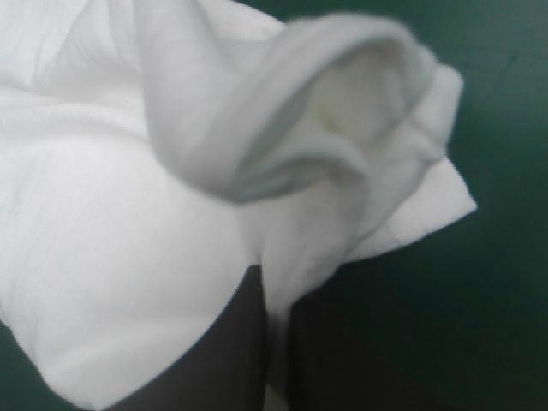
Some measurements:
In the real scene, point (452,239) and the T-shirt at (129,256) are separated by 96 mm, point to point.
The depth at the T-shirt at (129,256) is 136 mm.
Looking through the camera, point (207,200) is about 130 mm away.
